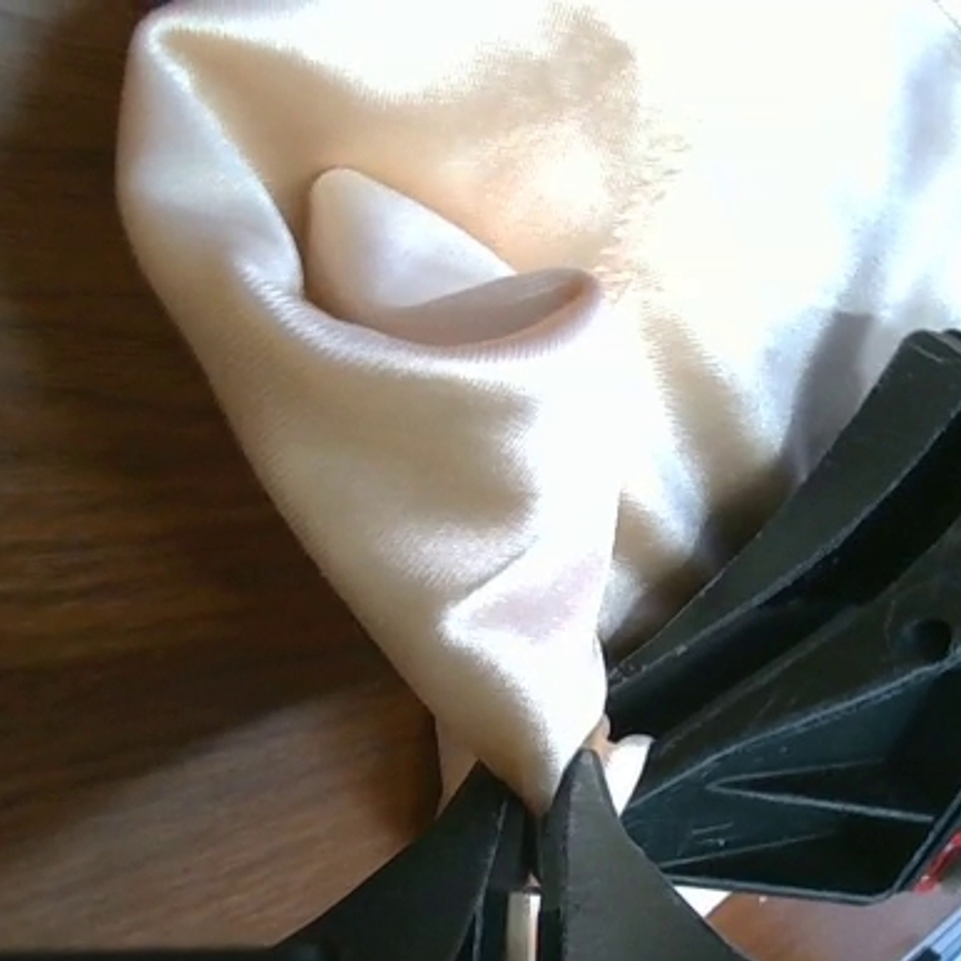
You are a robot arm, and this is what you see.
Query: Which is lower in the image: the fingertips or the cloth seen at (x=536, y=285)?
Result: The fingertips.
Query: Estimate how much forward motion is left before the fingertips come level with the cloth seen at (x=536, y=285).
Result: Approx. 1.4in.
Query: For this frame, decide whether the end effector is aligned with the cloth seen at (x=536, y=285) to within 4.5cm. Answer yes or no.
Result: No
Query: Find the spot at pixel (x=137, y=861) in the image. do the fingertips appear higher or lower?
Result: Higher.
